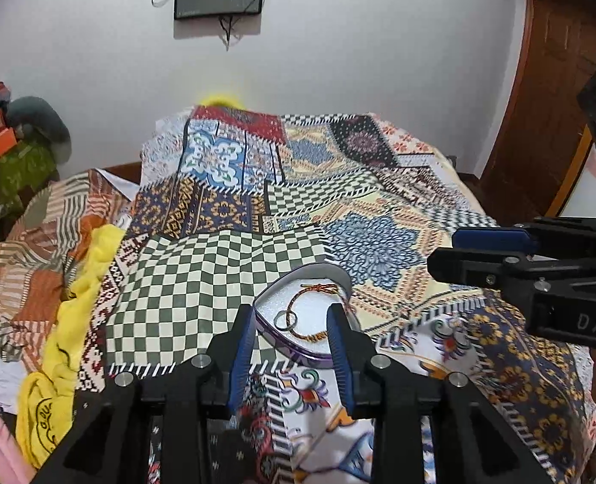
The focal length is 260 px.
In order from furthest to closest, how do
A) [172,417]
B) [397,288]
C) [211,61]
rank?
1. [211,61]
2. [397,288]
3. [172,417]

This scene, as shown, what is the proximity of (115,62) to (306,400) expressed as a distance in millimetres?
1498

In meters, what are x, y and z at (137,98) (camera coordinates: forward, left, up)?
(1.004, 0.811, 0.736)

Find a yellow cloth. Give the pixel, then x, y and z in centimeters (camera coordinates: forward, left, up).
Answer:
[77,286], at (30.7, 35.4, -7.1)

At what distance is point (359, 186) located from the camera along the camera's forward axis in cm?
43.5

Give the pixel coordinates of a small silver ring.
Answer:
(282,320)

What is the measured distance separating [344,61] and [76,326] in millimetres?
1501

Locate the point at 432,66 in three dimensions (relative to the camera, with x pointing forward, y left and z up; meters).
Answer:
(1.203, -0.842, 1.093)

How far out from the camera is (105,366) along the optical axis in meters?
0.200

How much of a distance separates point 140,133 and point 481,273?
1517 millimetres

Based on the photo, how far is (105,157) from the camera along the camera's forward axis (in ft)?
3.763

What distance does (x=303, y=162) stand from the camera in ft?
1.935

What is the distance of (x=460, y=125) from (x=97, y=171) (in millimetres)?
2172

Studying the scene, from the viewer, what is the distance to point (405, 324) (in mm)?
236

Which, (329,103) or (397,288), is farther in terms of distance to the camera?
(329,103)

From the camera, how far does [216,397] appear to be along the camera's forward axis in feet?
0.205

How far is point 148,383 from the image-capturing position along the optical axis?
0.060 m

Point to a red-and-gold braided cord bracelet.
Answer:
(313, 307)

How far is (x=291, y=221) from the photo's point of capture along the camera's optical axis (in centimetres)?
39.7

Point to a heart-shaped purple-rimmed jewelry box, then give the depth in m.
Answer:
(291,350), 0.210 m

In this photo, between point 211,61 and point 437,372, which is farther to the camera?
point 211,61
